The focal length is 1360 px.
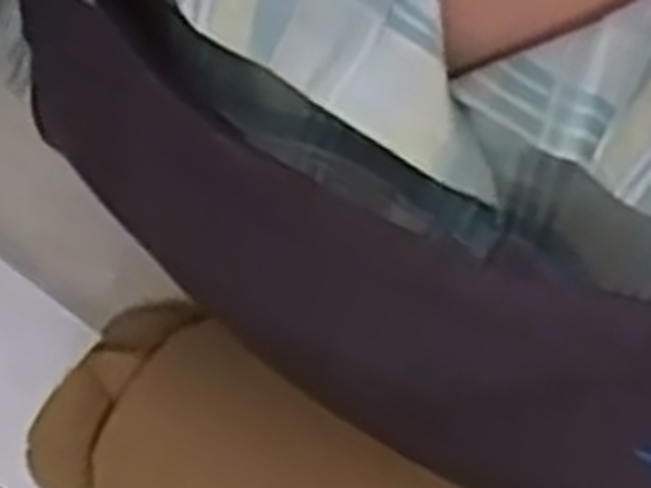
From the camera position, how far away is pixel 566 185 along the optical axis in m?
0.31

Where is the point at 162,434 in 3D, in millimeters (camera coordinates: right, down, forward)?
(-52, 61, 430)

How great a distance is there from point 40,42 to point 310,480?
0.543 ft

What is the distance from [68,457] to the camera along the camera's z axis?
42.9cm

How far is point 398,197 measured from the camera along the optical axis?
33.9 centimetres

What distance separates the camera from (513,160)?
1.017ft

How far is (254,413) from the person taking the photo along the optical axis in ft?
1.44

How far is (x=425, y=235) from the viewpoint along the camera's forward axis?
1.118ft

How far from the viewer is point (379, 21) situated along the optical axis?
0.901 ft

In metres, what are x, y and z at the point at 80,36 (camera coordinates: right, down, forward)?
(-0.057, -0.048, 0.322)

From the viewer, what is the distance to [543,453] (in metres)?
0.35

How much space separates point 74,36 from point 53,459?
0.16 meters

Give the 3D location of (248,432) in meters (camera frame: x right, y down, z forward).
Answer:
(-0.025, 0.061, 0.436)

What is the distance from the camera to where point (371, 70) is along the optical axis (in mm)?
277
